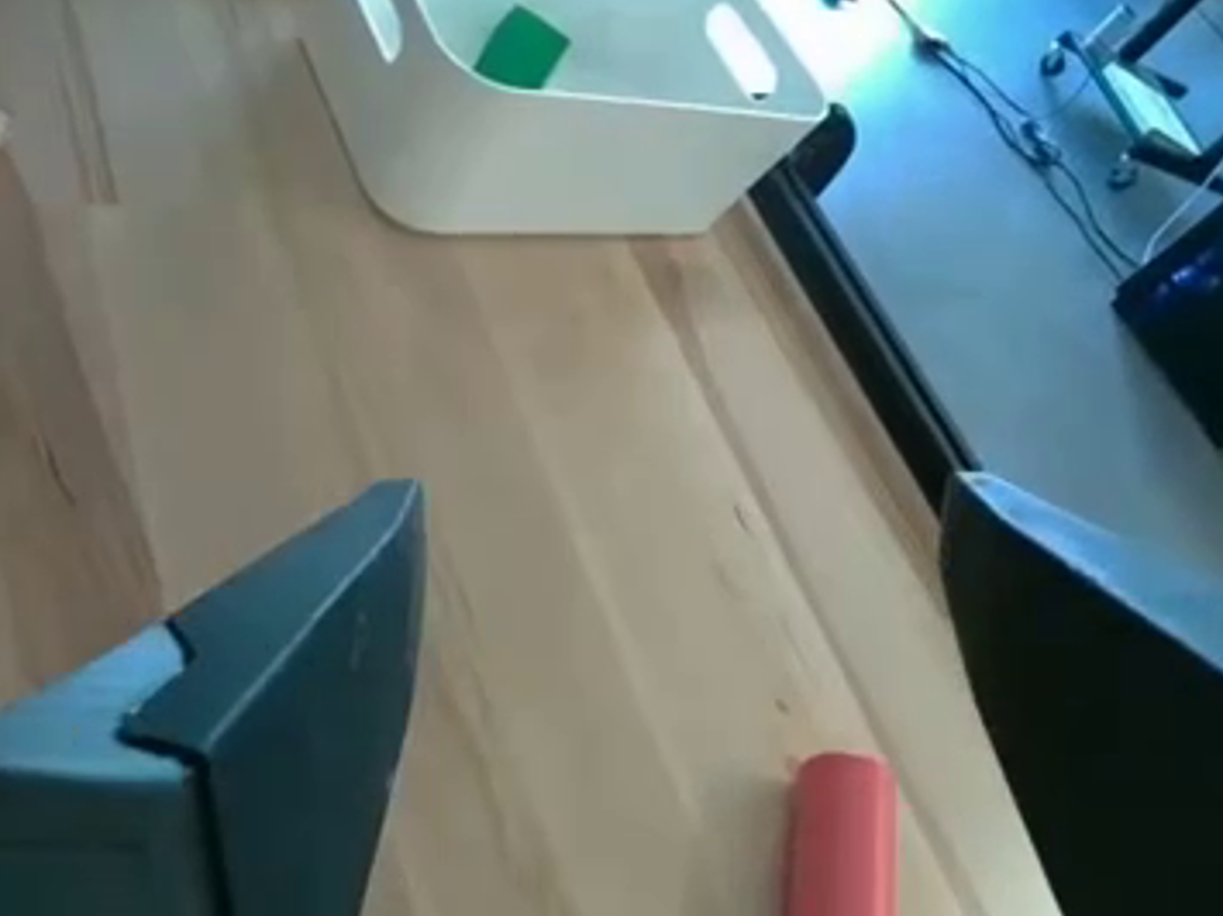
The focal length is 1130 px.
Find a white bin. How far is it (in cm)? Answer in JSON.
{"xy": [618, 153], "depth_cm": 44.1}
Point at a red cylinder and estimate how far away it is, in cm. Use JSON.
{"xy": [838, 883], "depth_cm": 32.0}
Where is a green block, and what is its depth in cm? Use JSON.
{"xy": [525, 49], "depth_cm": 50.7}
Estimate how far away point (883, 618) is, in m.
0.43
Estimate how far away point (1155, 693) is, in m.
0.07
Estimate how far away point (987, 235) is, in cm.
269.9
